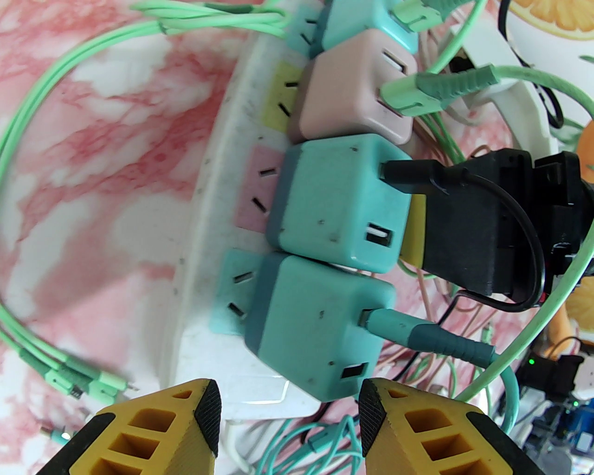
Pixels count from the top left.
Question: Does the light blue plug at (332,211) appear on the right-hand side relative to the gripper?
A: Yes
B: No
Answer: A

Question: So is the white power strip at (215,278) left of the fingers, or right of them?
A: left
B: right
Answer: A

Question: From fingertips to the socket at (240,267), what's the distance?
A: 0.032 m
B: 0.023 m
C: 0.046 m
D: 0.016 m
Answer: C

Question: Along the approach vector, what's the offset from the TCP to the white power strip at (215,278)?
A: 0.020 m
B: 0.060 m
C: 0.035 m
Answer: C

